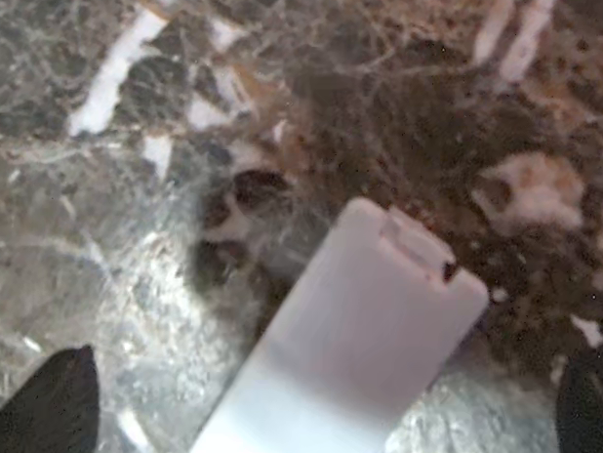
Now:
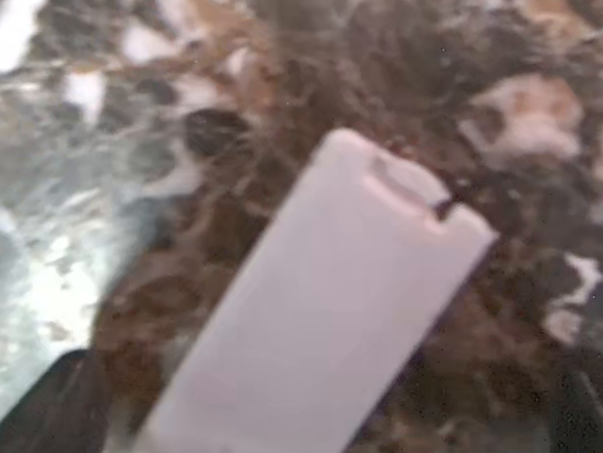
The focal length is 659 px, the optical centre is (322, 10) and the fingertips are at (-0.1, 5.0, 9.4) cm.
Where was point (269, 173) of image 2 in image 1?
[305, 226]
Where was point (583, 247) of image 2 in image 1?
[587, 311]
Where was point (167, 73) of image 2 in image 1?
[222, 139]
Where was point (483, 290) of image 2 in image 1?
[494, 343]
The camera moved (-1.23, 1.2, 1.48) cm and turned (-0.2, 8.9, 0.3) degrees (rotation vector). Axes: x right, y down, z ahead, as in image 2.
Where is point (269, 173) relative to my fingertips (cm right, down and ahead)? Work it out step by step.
Same point in image 1: (305, 226)
Lens distortion: small
With the camera's turn undone = (305, 226) rotated by (0.2, -8.9, -0.3) degrees = (203, 227)
Shift in x = 203 - 269 = -66 px
Pixels from centre = 203 - 322 = -119 px
Depth = (focal length * move right - pixels from centre * move ahead) / shift = (659 * (-1.23) - (-119) * 1.48) / (-66) = (-810.57 - (-176.12)) / (-66) = -634.45 / (-66) = 9.6 cm
Right of the camera ≈ -0.8 cm
Down from the camera ≈ 2.2 cm
From the fingertips = (right, down, depth) - fingertips = (-0.8, 2.2, 9.6) - (-0.1, 5.0, 9.4) = (-0.7, -2.8, 0.2) cm
Is that point where the fingertips would close? no
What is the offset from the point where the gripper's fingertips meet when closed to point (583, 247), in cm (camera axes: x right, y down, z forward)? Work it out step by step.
Same point in image 1: (587, 311)
Lens distortion: small
With the camera's turn undone = (587, 311) rotated by (0.2, -8.9, -0.3) degrees = (475, 293)
Shift in x = 475 - 583 = -108 px
Pixels from centre = 475 - 322 = 153 px
Depth = (focal length * move right - pixels from centre * move ahead) / shift = (659 * (-1.23) - 153 * 1.48) / (-108) = (-810.57 - 226.44) / (-108) = -1037.01 / (-108) = 9.6 cm
Right of the camera ≈ 3.8 cm
Down from the camera ≈ 3.2 cm
From the fingertips = (right, down, depth) - fingertips = (3.8, 3.2, 9.6) - (-0.1, 5.0, 9.4) = (3.9, -1.8, 0.2) cm
Is that point where the fingertips would close? maybe
